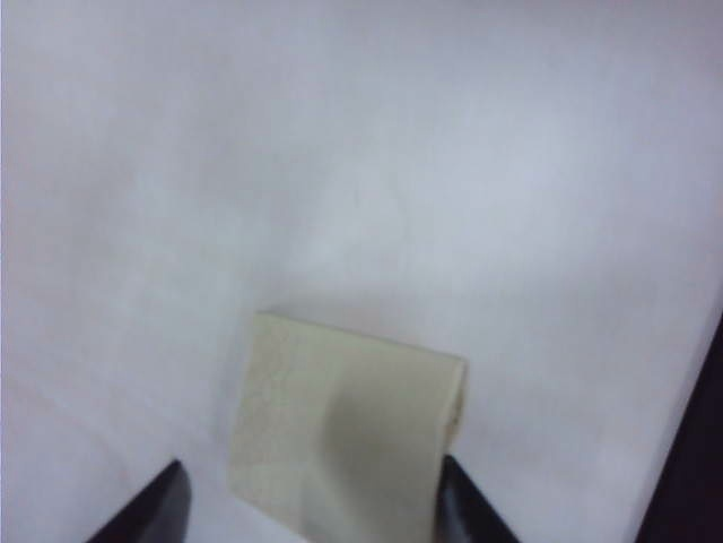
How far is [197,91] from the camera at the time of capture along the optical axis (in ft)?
0.495

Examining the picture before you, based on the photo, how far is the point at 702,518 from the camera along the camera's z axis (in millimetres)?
143

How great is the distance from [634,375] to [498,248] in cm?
5.2

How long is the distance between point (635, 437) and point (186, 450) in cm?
13.1

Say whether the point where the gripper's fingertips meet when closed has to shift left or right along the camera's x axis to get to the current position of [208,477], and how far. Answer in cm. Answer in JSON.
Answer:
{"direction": "left", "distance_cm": 3.9}

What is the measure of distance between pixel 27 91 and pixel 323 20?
0.092 meters

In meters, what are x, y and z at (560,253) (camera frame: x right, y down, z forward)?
(0.054, -0.004, 0.145)

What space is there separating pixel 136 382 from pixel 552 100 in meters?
0.147

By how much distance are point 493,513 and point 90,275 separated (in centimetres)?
13.2

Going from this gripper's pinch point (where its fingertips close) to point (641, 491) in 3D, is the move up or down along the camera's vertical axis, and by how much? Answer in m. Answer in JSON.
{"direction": "down", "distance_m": 0.026}

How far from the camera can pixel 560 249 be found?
0.477 feet

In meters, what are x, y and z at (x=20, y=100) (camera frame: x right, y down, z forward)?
(-0.104, -0.051, 0.155)

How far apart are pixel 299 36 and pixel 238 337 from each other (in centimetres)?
8.9

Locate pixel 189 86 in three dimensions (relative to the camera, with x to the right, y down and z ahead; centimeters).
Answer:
(-5.2, -5.3, 15.1)

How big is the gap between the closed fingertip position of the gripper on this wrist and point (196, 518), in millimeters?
83

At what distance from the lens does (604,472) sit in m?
0.147

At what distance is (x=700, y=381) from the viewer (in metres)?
0.143

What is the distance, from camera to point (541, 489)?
14.8cm

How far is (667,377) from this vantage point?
14.5 centimetres

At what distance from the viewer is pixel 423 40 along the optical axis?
0.145 m

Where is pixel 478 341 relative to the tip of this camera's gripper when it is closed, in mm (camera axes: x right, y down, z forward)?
(41, -17, 52)

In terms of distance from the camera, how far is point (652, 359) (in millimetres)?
145
